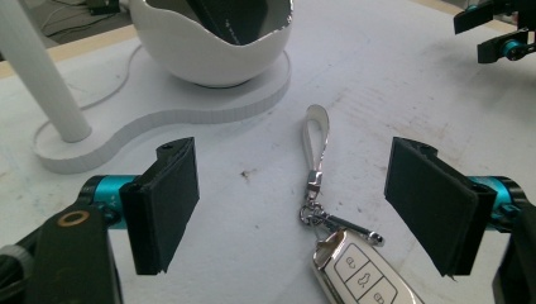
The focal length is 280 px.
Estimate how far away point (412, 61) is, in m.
0.349
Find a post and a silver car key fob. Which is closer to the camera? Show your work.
Post: at (44, 82), depth ~ 17.0 cm
Silver car key fob: at (363, 274), depth ~ 15.0 cm
Depths: 15.0 < 17.0
Answer: silver car key fob
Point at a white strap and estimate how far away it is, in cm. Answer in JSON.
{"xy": [316, 138], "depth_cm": 23.9}
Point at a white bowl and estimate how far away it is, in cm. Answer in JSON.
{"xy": [218, 53], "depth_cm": 20.1}
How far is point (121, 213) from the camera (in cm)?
7.6
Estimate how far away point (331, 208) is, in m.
0.195
